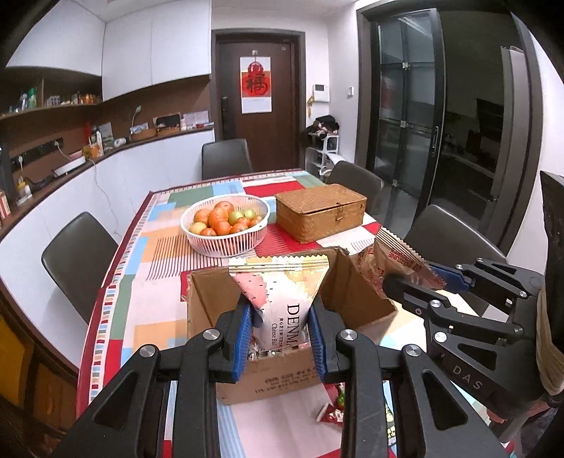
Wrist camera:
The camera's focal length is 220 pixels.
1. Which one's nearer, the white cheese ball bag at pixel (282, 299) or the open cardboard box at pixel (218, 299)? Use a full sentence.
Checking the white cheese ball bag at pixel (282, 299) against the open cardboard box at pixel (218, 299), the one with less depth is the white cheese ball bag.
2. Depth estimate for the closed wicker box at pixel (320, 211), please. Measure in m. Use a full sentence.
From the viewpoint of this photo, the closed wicker box at pixel (320, 211) is 0.555 meters away.
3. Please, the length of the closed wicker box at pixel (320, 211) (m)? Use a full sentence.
Measured along its longest side, the closed wicker box at pixel (320, 211) is about 0.281 meters.
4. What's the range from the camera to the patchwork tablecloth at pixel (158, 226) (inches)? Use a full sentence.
The estimated depth of the patchwork tablecloth at pixel (158, 226) from the camera is 27.0 inches.
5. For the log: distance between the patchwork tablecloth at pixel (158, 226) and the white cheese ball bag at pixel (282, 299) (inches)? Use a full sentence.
Going straight from the patchwork tablecloth at pixel (158, 226) to the white cheese ball bag at pixel (282, 299) covers 28.9 inches.
